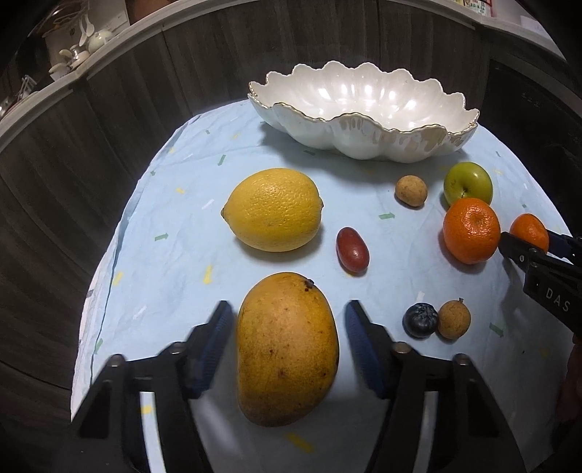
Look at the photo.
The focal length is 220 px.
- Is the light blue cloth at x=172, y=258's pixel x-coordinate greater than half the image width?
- no
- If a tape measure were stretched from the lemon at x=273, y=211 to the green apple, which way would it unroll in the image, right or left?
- right
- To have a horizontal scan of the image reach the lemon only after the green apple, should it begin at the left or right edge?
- right
